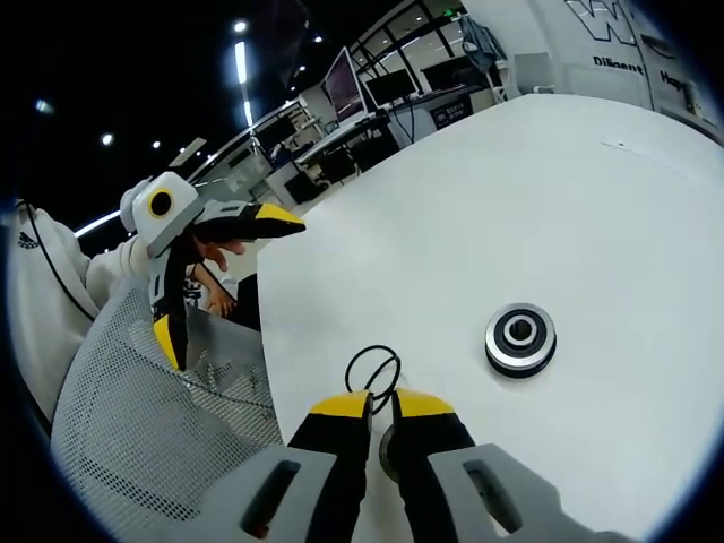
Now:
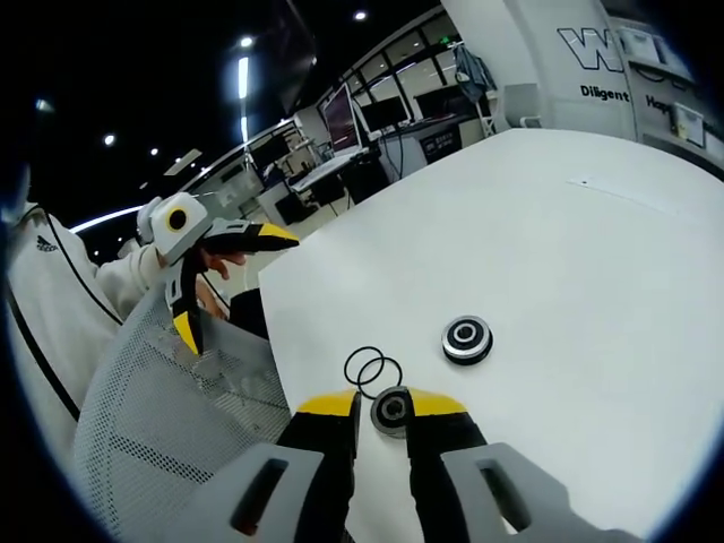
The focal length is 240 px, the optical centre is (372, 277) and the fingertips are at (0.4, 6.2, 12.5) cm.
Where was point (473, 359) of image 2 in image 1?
[532, 370]
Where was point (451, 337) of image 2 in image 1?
[501, 337]
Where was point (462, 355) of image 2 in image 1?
[516, 366]
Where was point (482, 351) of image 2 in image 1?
[544, 359]
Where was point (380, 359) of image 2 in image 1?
[394, 359]
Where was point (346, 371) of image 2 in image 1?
[350, 371]
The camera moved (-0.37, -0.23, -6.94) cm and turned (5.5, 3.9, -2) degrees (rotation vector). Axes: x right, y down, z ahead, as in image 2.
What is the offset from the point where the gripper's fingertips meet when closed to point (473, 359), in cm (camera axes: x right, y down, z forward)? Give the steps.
Same point in image 1: (532, 370)
Lens distortion: too large to triangulate
Estimated depth ≈ 17.1 cm
Right of the camera ≈ 8.0 cm
Down from the camera ≈ 6.5 cm
From the fingertips = (right, down, depth) - fingertips = (8.0, 6.5, 17.1) - (0.4, 6.2, 12.5) = (7.6, 0.3, 4.6) cm
Would the fingertips close on that exact spot? no
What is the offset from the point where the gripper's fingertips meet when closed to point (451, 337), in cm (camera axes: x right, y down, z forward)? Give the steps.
Same point in image 1: (501, 337)
Lens distortion: too large to triangulate
Estimated depth ≈ 18.7 cm
Right of the camera ≈ 6.6 cm
Down from the camera ≈ 5.0 cm
From the fingertips = (right, down, depth) - fingertips = (6.6, 5.0, 18.7) - (0.4, 6.2, 12.5) = (6.2, -1.2, 6.2) cm
Would the fingertips close on that exact spot? no
